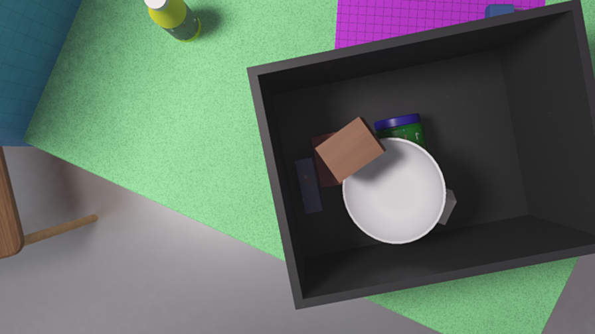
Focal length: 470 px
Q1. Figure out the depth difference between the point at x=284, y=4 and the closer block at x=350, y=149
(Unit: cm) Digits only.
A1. 17.1

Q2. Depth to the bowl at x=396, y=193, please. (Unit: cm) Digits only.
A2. 68.1

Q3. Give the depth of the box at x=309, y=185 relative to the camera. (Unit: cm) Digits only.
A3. 71.5

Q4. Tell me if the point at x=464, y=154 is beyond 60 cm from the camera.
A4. yes

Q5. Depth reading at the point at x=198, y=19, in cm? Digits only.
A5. 77.0

